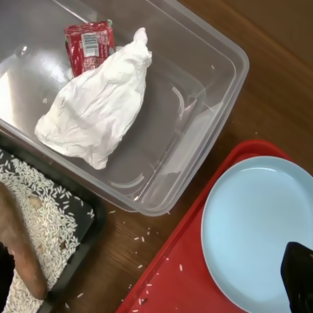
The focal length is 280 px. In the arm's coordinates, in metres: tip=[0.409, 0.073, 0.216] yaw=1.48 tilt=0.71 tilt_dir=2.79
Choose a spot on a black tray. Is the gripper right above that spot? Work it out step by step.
Black tray: pixel (86, 217)
Where the gripper would land: (102, 232)
Error right in the picture ≈ -0.018 m
Error up in the picture ≈ 0.016 m
Picture right, in the arm's axes = (cos(yaw), sin(yaw)) = (cos(1.48), sin(1.48)) = (0.091, 0.996)
Picture up, in the arm's axes = (-sin(yaw), cos(yaw)) = (-0.996, 0.091)
Move = error right × picture right + error up × picture up = -0.018 × (0.091, 0.996) + 0.016 × (-0.996, 0.091) = (-0.018, -0.016) m
Target = tip + move = (0.409, 0.073) + (-0.018, -0.016) = (0.391, 0.057) m
Length of the move = √((-0.018)² + (-0.016)²) = 0.024 m
Lined up (within 0.02 m)? 0.024 ≥ 0.02, so no
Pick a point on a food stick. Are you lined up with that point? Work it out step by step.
Food stick: pixel (8, 230)
Where the gripper would land: (102, 232)
Error right in the picture ≈ -0.090 m
Error up in the picture ≈ 0.002 m
Picture right, in the arm's axes = (cos(yaw), sin(yaw)) = (cos(1.48), sin(1.48)) = (0.091, 0.996)
Picture up, in the arm's axes = (-sin(yaw), cos(yaw)) = (-0.996, 0.091)
Move = error right × picture right + error up × picture up = -0.090 × (0.091, 0.996) + 0.002 × (-0.996, 0.091) = (-0.010, -0.089) m
Target = tip + move = (0.409, 0.073) + (-0.010, -0.089) = (0.399, -0.016) m
Length of the move = √((-0.010)² + (-0.089)²) = 0.090 m
Lined up (within 0.02 m)? 0.090 ≥ 0.02, so no
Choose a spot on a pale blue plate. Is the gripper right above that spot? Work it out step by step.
Pale blue plate: pixel (269, 230)
Where the gripper would land: (102, 232)
Error right in the picture ≈ 0.205 m
Error up in the picture ≈ 0.001 m
Picture right, in the arm's axes = (cos(yaw), sin(yaw)) = (cos(1.48), sin(1.48)) = (0.091, 0.996)
Picture up, in the arm's axes = (-sin(yaw), cos(yaw)) = (-0.996, 0.091)
Move = error right × picture right + error up × picture up = 0.205 × (0.091, 0.996) + 0.001 × (-0.996, 0.091) = (0.018, 0.204) m
Target = tip + move = (0.409, 0.073) + (0.018, 0.204) = (0.427, 0.277) m
Length of the move = √(0.018² + 0.204²) = 0.205 m
Lined up (within 0.02 m)? 0.205 ≥ 0.02, so no
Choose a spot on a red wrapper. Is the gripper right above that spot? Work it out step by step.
Red wrapper: pixel (89, 39)
Where the gripper would land: (102, 232)
Error right in the picture ≈ -0.025 m
Error up in the picture ≈ 0.212 m
Picture right, in the arm's axes = (cos(yaw), sin(yaw)) = (cos(1.48), sin(1.48)) = (0.091, 0.996)
Picture up, in the arm's axes = (-sin(yaw), cos(yaw)) = (-0.996, 0.091)
Move = error right × picture right + error up × picture up = -0.025 × (0.091, 0.996) + 0.212 × (-0.996, 0.091) = (-0.213, -0.006) m
Target = tip + move = (0.409, 0.073) + (-0.213, -0.006) = (0.196, 0.067) m
Length of the move = √((-0.213)² + (-0.006)²) = 0.213 m
Lined up (within 0.02 m)? 0.213 ≥ 0.02, so no
